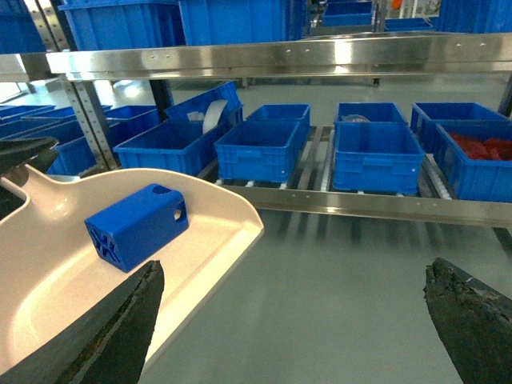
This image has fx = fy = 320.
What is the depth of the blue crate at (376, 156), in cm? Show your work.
Physical size ~ 30.7 cm
Opposite edges: (335, 154), (422, 159)
Size in pixels = sqrt((422 - 335)**2 + (159 - 154)**2) = 87 px
Distance = focal length * physical size / size in pixels = 320 * 30.7 / 87 = 112.9 cm
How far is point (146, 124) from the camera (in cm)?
201.6
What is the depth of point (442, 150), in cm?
139.0
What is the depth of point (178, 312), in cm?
25.2
